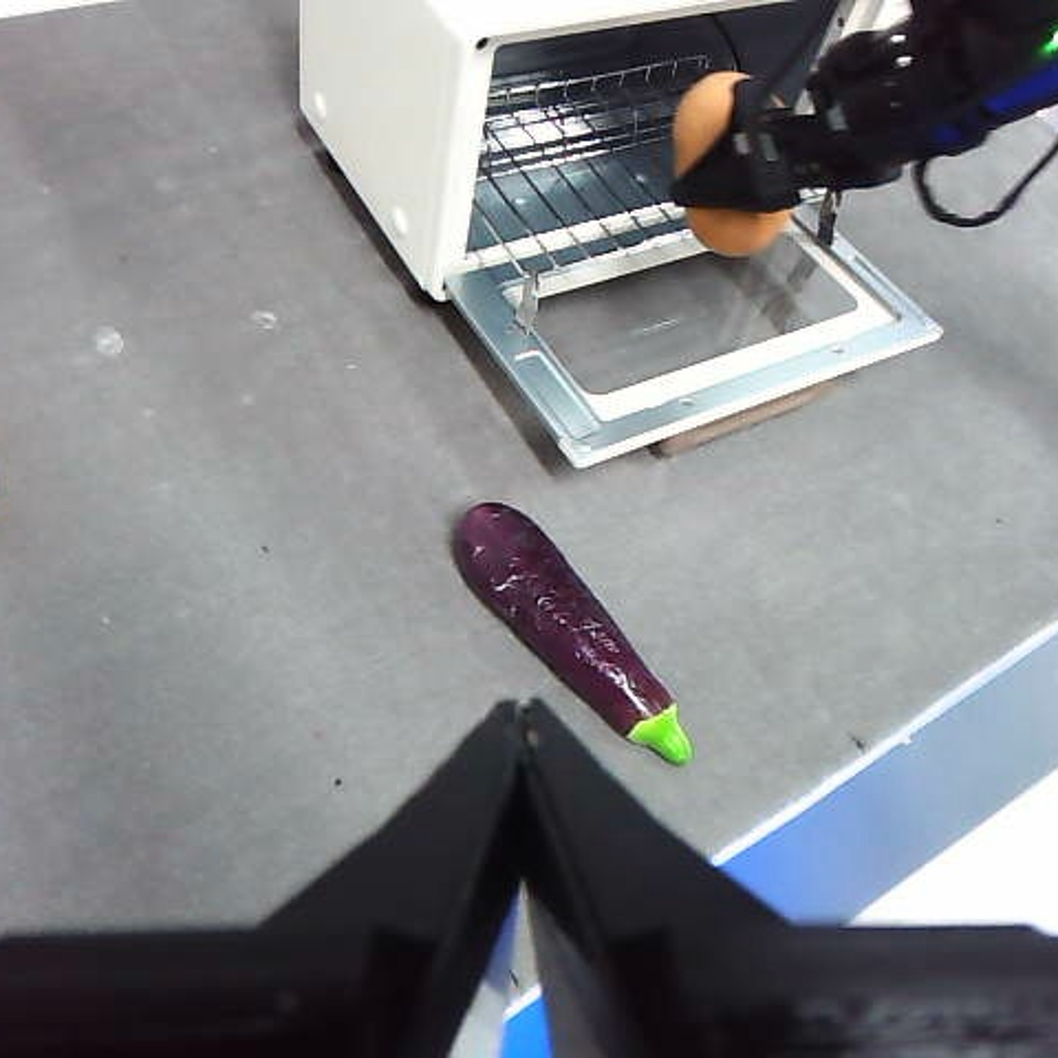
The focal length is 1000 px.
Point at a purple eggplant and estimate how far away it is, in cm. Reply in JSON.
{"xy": [514, 567], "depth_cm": 50.7}
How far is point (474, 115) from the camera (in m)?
0.52
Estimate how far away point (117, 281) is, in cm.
61.6
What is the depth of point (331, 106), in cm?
64.3
